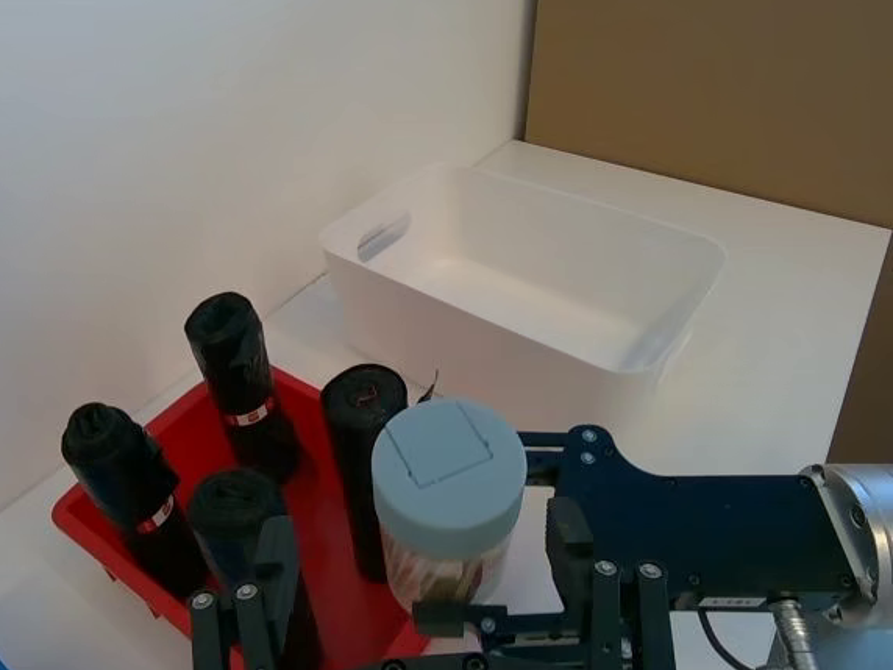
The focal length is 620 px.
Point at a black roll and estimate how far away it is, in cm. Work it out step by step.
Position in the image: (225, 335)
Opposite edges: (214, 402), (272, 379)
Size in pixels = √((272 - 214)² + (402 - 379)²) = 62 px
True size ≈ 4.0 cm
Depth = focal length · true size / size in pixels = 620 · 4.0 / 62 = 40.0 cm
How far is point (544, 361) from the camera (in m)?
0.422
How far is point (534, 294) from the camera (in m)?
0.633
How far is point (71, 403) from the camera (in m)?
0.488
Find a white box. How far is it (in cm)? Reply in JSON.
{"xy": [547, 302], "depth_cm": 62.4}
